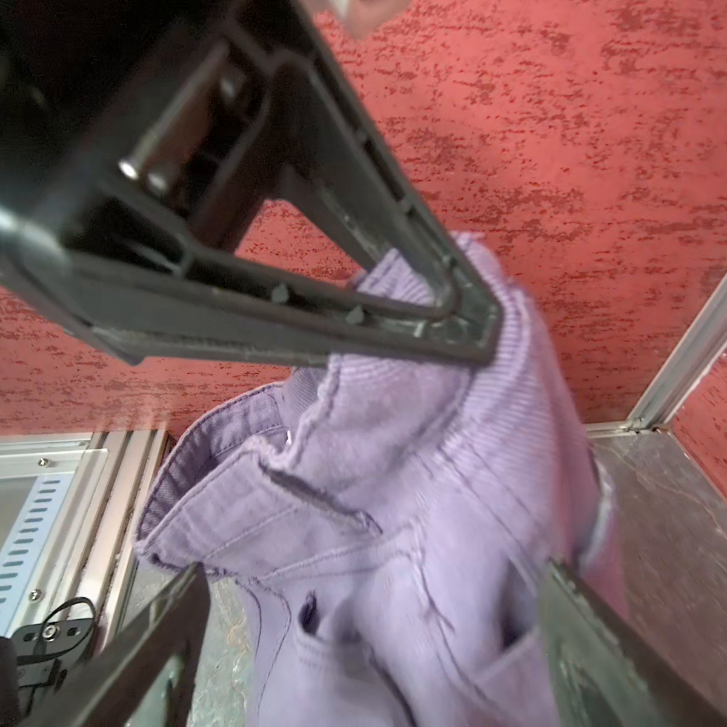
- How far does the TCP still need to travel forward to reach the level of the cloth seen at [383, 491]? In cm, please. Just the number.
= 2.4
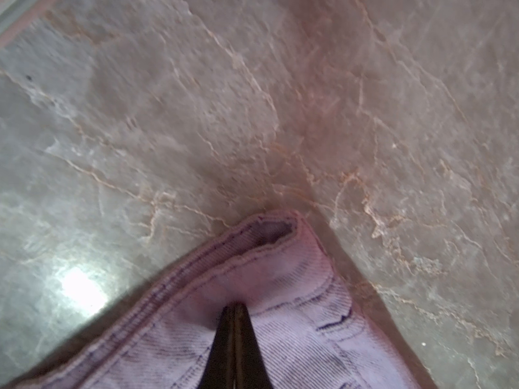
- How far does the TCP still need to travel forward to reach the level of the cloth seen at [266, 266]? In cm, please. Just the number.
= 1.0
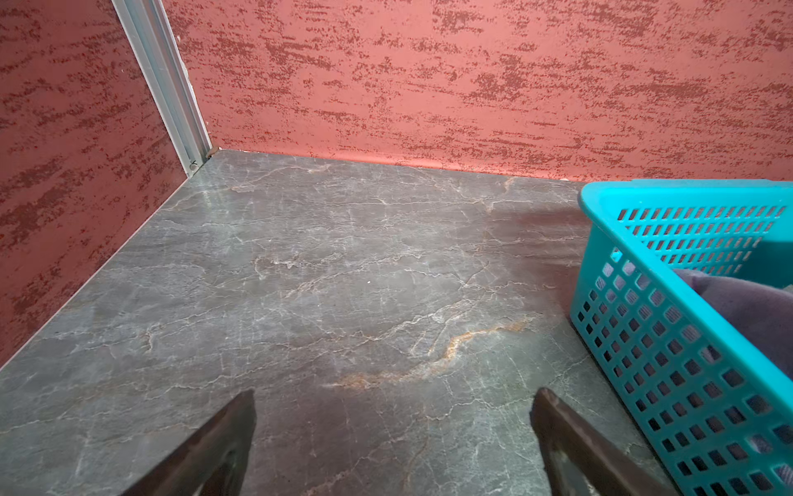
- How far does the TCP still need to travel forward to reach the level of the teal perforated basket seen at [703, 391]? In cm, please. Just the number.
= 3.1
